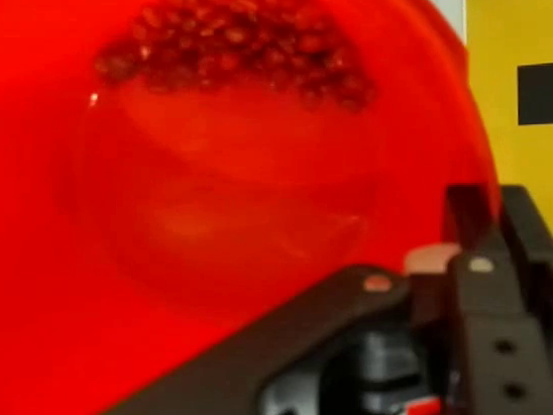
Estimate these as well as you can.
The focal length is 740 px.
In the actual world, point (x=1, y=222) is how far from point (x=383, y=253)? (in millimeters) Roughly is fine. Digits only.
99
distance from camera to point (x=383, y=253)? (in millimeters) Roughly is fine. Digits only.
207
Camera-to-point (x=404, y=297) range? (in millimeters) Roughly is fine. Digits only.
119
